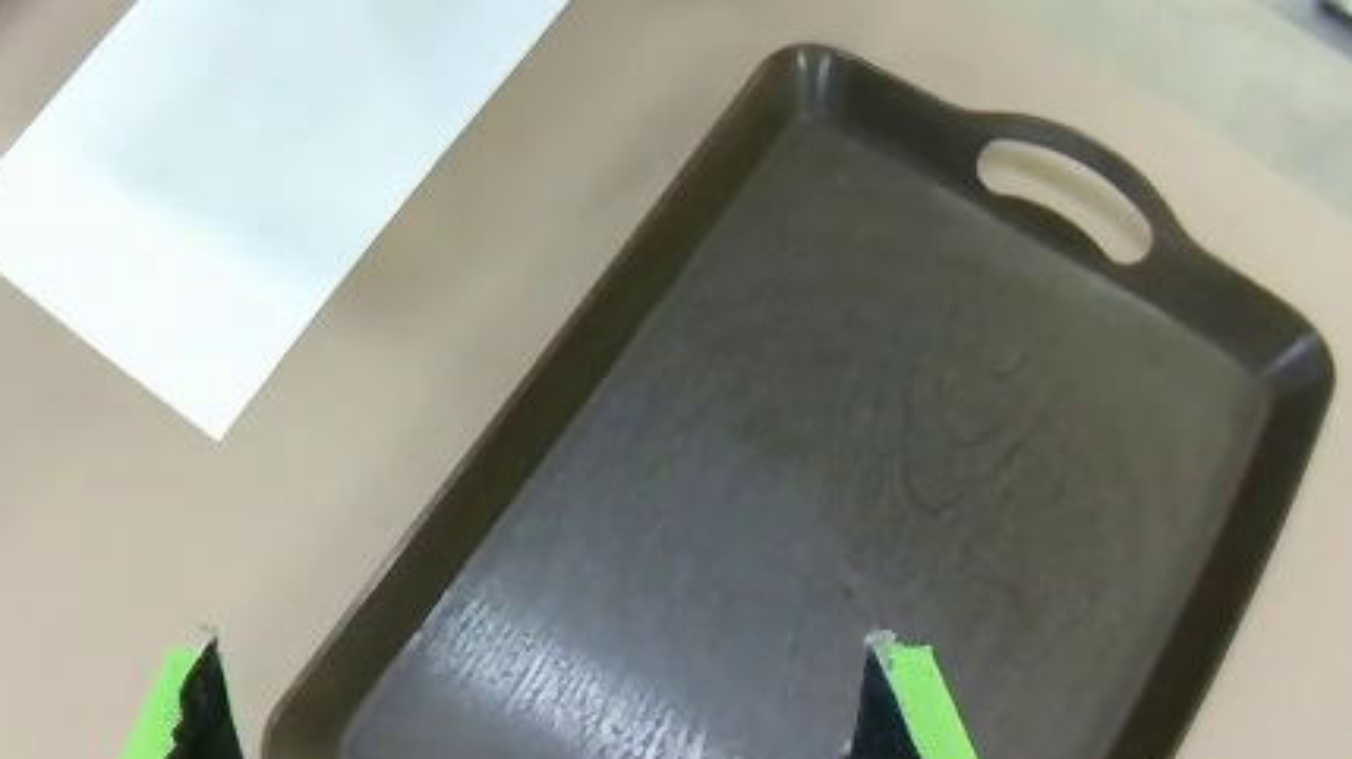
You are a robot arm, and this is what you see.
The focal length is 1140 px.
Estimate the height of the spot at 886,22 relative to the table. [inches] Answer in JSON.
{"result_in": 0.0}
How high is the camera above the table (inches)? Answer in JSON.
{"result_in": 17.2}
